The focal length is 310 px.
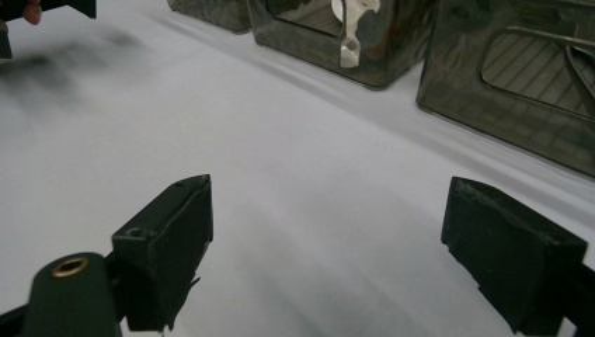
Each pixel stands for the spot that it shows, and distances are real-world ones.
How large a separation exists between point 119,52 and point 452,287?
1.166 feet

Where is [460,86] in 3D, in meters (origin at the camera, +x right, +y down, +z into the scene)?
(0.096, -0.049, 0.177)

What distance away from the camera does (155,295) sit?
0.064 meters

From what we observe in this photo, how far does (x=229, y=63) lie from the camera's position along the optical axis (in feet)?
0.898

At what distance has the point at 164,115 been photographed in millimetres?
228

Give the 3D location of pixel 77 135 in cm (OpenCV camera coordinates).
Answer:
(-16.1, -2.5, 22.3)

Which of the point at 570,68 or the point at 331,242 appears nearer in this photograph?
the point at 331,242

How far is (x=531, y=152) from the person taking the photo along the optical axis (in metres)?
0.170

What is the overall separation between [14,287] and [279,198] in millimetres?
130

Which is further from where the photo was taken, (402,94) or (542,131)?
(402,94)

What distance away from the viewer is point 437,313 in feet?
0.391

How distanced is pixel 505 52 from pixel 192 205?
0.273 meters

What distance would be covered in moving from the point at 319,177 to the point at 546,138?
0.122 meters

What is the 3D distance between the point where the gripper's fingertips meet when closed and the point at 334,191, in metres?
0.054

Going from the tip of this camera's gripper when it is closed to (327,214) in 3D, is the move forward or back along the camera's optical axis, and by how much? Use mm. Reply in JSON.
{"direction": "forward", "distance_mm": 43}

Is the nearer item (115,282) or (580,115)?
(115,282)

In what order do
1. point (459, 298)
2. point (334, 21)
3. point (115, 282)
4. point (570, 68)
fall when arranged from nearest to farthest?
1. point (115, 282)
2. point (459, 298)
3. point (570, 68)
4. point (334, 21)

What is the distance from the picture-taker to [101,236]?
0.160 meters

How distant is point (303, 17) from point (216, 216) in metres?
0.255

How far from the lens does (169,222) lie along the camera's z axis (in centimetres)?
6.7

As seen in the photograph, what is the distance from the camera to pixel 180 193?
0.081 metres

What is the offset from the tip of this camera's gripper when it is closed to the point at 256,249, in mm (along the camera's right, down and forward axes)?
(-28, 30, 34)

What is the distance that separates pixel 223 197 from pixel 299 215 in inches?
1.76

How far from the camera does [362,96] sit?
220mm

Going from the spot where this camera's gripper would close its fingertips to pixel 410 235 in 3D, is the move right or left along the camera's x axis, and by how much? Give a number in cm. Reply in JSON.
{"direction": "right", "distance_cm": 4.5}

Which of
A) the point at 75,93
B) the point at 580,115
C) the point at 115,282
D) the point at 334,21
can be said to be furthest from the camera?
the point at 334,21

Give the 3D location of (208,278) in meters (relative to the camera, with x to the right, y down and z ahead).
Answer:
(-0.040, 0.050, 0.138)
